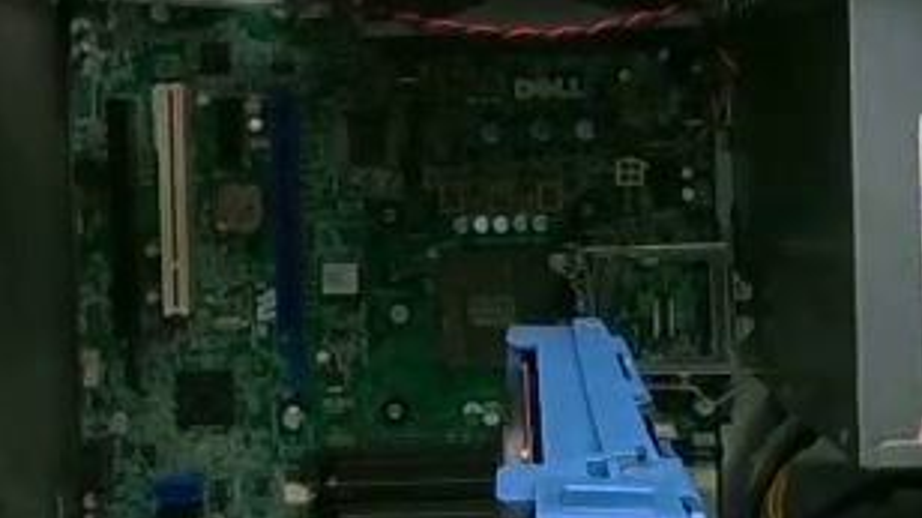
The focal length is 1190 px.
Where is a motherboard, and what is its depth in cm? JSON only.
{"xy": [324, 205], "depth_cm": 44.7}
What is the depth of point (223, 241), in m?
0.44
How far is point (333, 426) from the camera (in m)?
0.45
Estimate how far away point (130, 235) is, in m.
0.44
